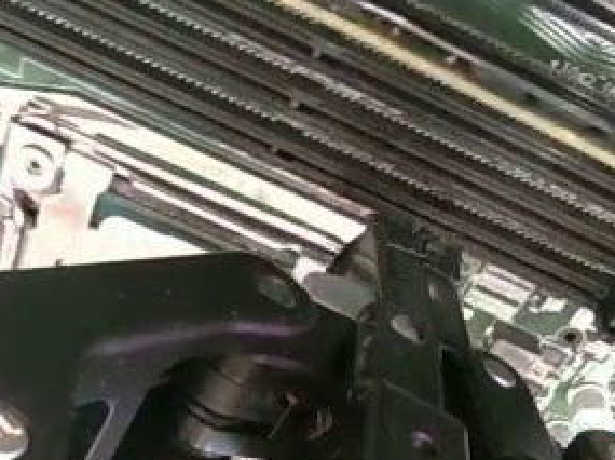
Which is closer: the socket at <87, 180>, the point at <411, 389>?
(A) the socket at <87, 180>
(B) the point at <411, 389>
(B)
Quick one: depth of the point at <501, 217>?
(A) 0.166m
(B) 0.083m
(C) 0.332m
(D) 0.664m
(A)
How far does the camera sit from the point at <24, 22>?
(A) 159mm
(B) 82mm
(A)
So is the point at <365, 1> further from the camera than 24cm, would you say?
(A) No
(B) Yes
(A)
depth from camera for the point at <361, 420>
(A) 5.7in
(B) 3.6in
(B)
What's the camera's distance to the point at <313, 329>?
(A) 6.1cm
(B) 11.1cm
(B)
